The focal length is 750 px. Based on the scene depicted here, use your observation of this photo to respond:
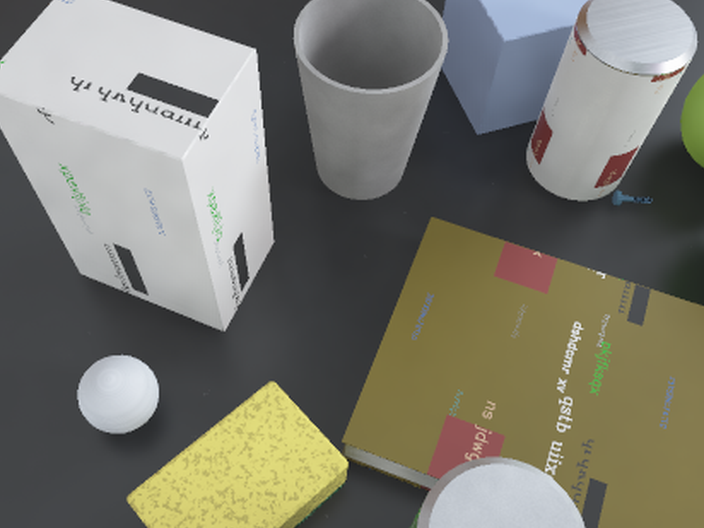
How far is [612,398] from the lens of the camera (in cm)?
41.1

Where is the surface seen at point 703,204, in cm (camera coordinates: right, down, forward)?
(23.6, -4.0, 51.7)

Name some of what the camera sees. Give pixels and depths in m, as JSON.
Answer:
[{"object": "sponge", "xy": [240, 491], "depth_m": 0.366}, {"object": "ball", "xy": [118, 393], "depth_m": 0.387}, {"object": "can", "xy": [609, 91], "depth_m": 0.427}, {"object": "book", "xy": [595, 407], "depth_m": 0.408}]

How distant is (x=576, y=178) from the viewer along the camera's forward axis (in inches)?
19.31

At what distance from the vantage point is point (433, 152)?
53.1 centimetres

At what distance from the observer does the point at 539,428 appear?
40.1 centimetres

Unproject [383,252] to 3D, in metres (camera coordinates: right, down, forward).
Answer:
(0.020, -0.008, 0.487)

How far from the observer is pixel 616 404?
41.0 cm

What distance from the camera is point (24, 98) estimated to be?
12.88 inches

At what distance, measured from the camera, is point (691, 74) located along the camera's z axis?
579mm

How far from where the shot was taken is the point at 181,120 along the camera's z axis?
0.324m
